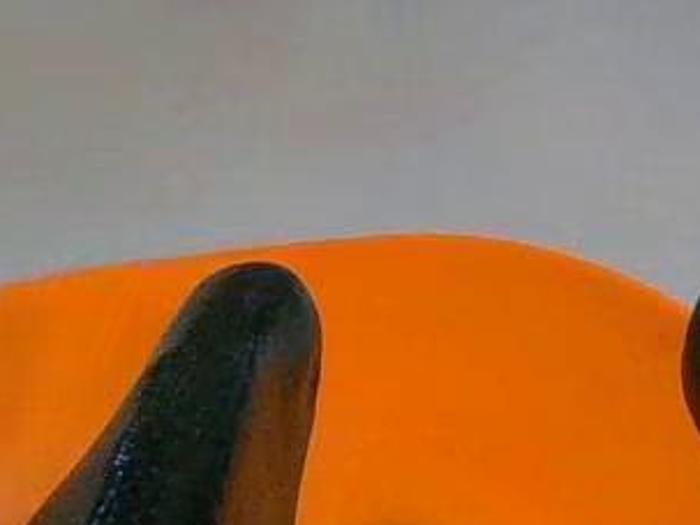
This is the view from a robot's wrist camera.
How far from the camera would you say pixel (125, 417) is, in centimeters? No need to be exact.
7

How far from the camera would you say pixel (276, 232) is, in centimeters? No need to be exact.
22

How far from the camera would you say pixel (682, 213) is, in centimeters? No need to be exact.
23

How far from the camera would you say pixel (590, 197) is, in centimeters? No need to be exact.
23

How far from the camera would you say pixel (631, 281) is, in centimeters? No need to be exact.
17

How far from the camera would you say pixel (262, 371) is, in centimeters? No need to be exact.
8

